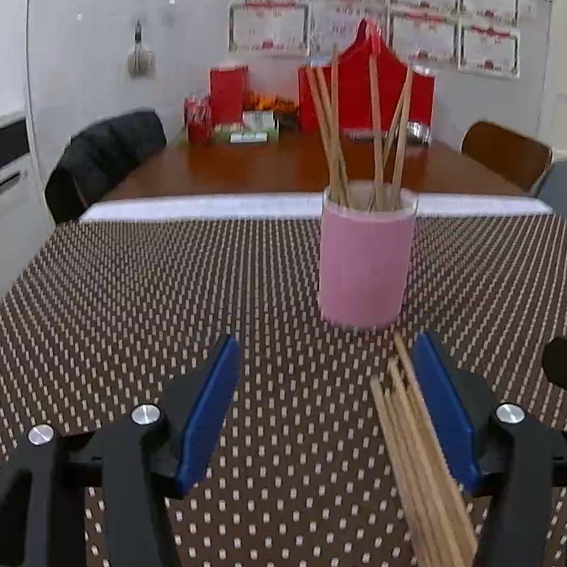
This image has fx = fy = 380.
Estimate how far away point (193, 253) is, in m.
0.437
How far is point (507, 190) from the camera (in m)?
0.719
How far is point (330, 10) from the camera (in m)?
1.102
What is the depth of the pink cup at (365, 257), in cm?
32.5
